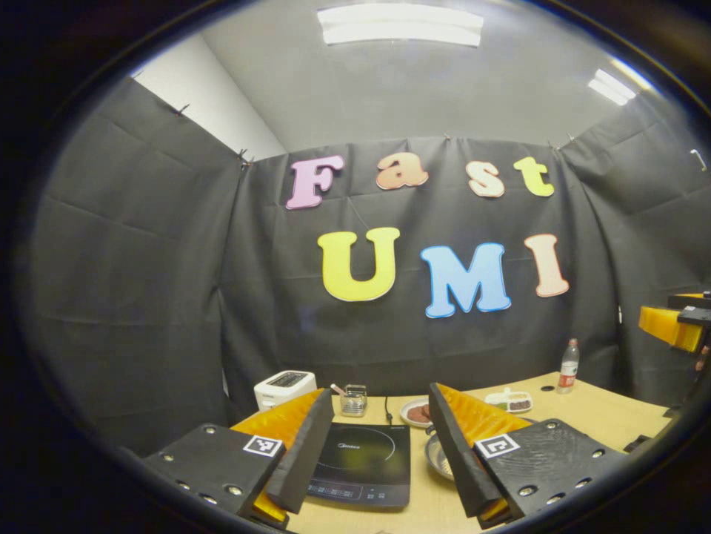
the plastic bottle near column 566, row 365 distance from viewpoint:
19.0 inches
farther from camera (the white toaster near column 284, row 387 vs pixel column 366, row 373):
pixel column 366, row 373
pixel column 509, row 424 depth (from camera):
2.9 inches
